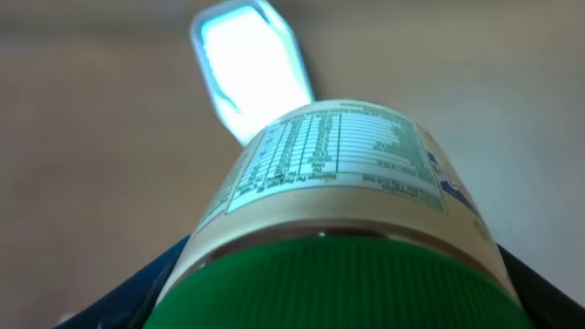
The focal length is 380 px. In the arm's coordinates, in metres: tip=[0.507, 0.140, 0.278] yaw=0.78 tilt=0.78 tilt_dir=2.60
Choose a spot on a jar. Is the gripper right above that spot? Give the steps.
Jar: at (336, 172)
Spot straight below the gripper: (343, 257)
Offset right in the image: about 0.005 m
Offset up in the image: about 0.016 m
Image right, in the arm's axes = (cos(yaw), sin(yaw)) = (cos(0.78), sin(0.78)) = (0.711, 0.703)
Image up, in the arm's axes = (-sin(yaw), cos(yaw)) = (-0.703, 0.711)
Move = offset right * image right + offset up * image up = 0.005 * (0.711, 0.703) + 0.016 * (-0.703, 0.711) = (-0.008, 0.015) m
Goal = tip + move = (0.507, 0.140) + (-0.008, 0.015) = (0.499, 0.155) m
Distance to move = sqrt((-0.008)^2 + 0.015^2) = 0.017 m
Lined up (within 0.02 m)? 0.017 < 0.02, so yes
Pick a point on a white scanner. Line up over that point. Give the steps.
White scanner: at (250, 55)
Spot straight below the gripper: (343, 257)
Offset right in the image: about -0.149 m
Offset up in the image: about 0.181 m
Image right, in the arm's axes = (cos(yaw), sin(yaw)) = (cos(0.78), sin(0.78)) = (0.711, 0.703)
Image up, in the arm's axes = (-sin(yaw), cos(yaw)) = (-0.703, 0.711)
Move = offset right * image right + offset up * image up = -0.149 * (0.711, 0.703) + 0.181 * (-0.703, 0.711) = (-0.233, 0.024) m
Goal = tip + move = (0.507, 0.140) + (-0.233, 0.024) = (0.274, 0.164) m
Distance to move = sqrt((-0.233)^2 + 0.024^2) = 0.234 m
Lined up to begin with (within 0.02 m)? 0.234 >= 0.02, so no
